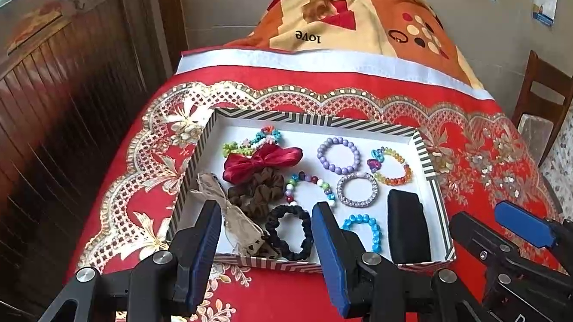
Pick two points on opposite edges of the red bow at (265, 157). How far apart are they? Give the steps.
Actual size ≈ 10.3 cm
Edge pixels: (223, 172), (297, 147)
Apparent size = sqrt((297 - 223)^2 + (172 - 147)^2) = 78 px
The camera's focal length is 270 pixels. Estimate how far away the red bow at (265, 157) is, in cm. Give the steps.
Distance from the camera = focal length * actual size / apparent size = 270 * 10.3 / 78 = 35.7 cm
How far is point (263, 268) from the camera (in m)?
0.263
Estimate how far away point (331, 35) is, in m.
0.496
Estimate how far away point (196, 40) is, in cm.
80.5
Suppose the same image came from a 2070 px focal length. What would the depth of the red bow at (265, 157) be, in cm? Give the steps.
Distance from the camera = focal length * actual size / apparent size = 2070 * 10.3 / 78 = 273.3 cm
